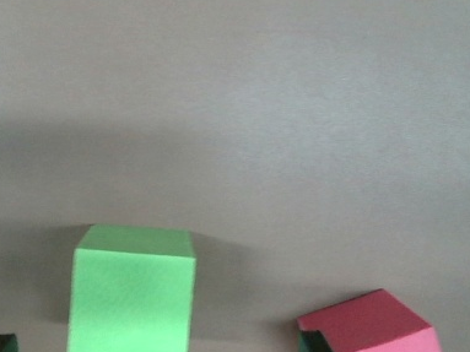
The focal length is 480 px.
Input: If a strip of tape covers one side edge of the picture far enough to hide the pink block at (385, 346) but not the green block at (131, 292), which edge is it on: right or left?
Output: Right
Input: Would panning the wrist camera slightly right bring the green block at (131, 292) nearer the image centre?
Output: No
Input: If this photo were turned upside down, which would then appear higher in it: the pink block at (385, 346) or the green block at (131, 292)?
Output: The pink block
